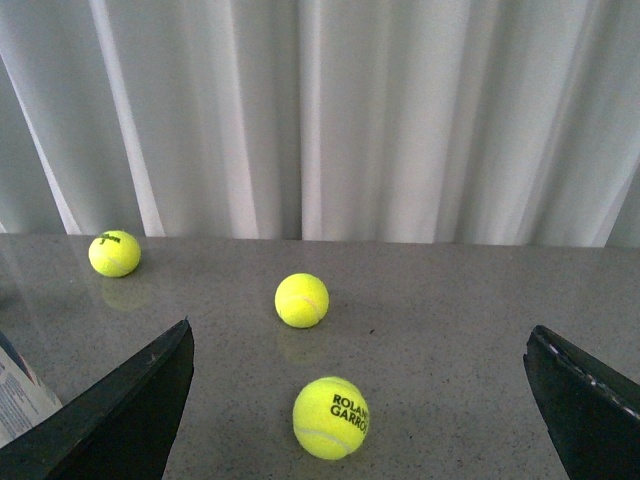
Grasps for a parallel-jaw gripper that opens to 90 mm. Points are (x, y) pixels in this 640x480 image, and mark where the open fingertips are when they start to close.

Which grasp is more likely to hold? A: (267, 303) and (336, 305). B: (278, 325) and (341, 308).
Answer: A

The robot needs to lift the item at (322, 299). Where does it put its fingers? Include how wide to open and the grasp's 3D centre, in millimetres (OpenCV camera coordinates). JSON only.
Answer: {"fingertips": [[268, 303], [336, 300]], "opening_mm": 85, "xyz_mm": [-23, 72, 497]}

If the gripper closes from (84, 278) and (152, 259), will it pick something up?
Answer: No

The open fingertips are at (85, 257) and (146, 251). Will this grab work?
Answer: Yes

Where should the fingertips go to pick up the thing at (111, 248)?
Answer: [[82, 263], [147, 248]]

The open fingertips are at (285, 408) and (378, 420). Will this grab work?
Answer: Yes

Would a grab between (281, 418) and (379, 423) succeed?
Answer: Yes

